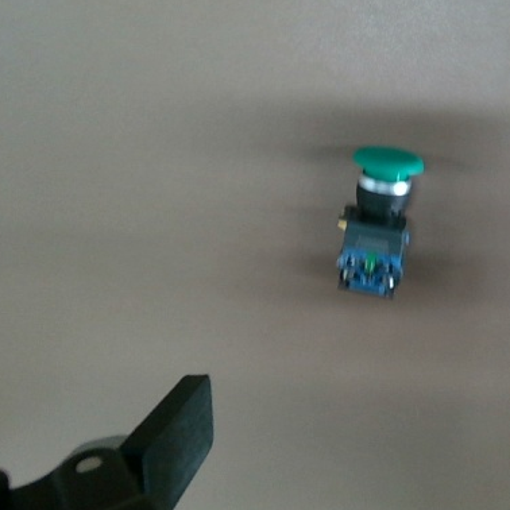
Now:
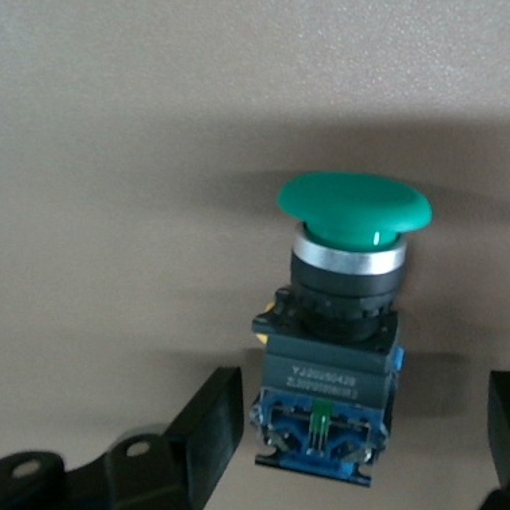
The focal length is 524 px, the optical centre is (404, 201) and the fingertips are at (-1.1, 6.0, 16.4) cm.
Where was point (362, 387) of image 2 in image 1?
[390, 247]
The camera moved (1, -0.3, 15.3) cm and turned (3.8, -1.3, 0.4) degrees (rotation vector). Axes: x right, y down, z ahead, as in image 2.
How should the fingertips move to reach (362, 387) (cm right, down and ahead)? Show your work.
In image 1: (390, 247)
Lens distortion: small
Without the rotation = (390, 247) rotated by (-3.8, 1.3, -0.4) degrees = (402, 282)
Disparity in y = 282 - 387 = -105 px
Pixels from centre = 282 - 201 = 81 px
Depth = (focal length · move down - pixels from centre · move ahead) / disparity = (524 · (-0.3) - 81 · 15.3) / (-105) = (-157.2 - 1239.3) / (-105) = -1396.5 / (-105) = 13.3 cm
Right of the camera = (x - centre x) · depth / focal length = (362 - 404) · 13.3 / 524 = -1.1 cm
Down from the camera = (y - centre y) · depth / focal length = (387 - 201) · 13.3 / 524 = 4.7 cm
From the fingertips = (right, down, depth) - fingertips = (-1.1, 4.7, 13.3) - (-1.1, 6.0, 16.4) = (0.0, -1.3, -3.1) cm
Between the fingers? maybe
